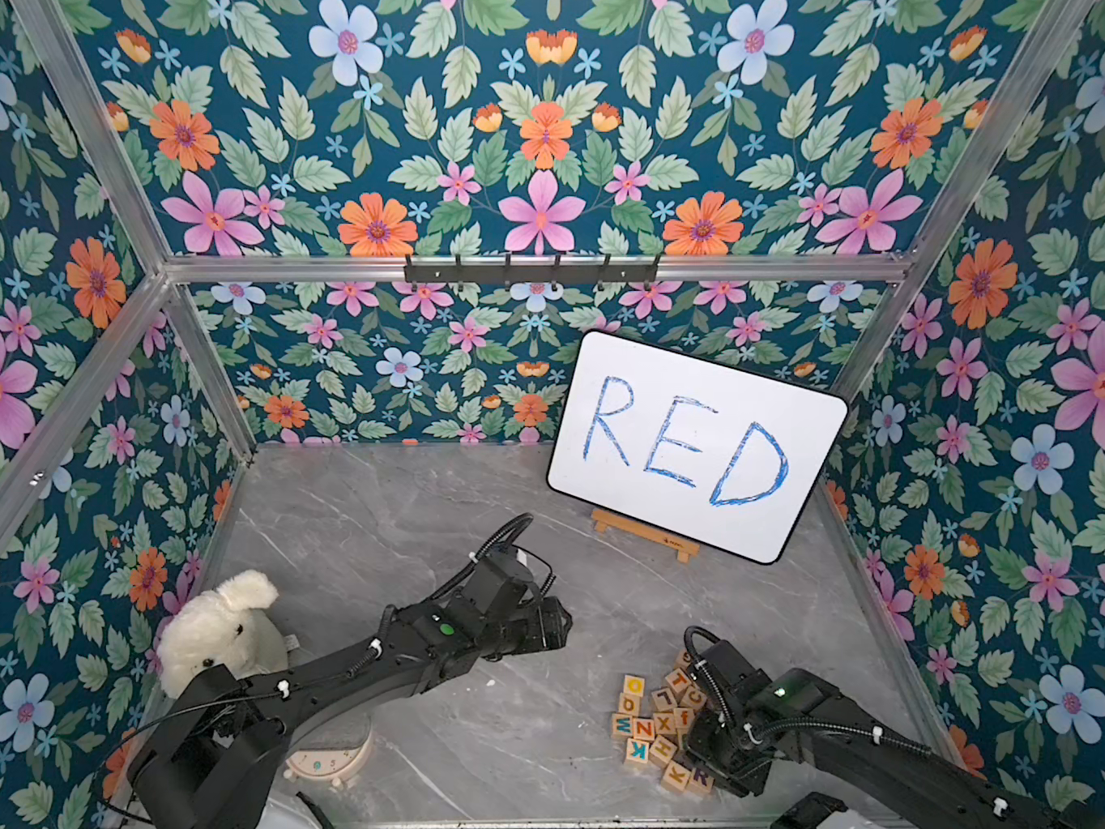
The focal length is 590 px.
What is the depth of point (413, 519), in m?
1.114
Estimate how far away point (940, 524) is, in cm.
92.6
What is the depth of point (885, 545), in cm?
105.2
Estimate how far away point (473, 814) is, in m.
0.800
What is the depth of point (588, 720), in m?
0.877
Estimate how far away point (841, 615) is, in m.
0.992
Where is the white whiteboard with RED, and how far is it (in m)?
(736, 478), 0.951 m
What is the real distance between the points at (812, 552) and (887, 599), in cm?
14.6
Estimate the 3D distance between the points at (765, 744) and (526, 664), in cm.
39.9
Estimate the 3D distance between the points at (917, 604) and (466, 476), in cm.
81.3
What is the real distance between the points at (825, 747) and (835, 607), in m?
0.522
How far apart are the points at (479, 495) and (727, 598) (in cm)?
48.3
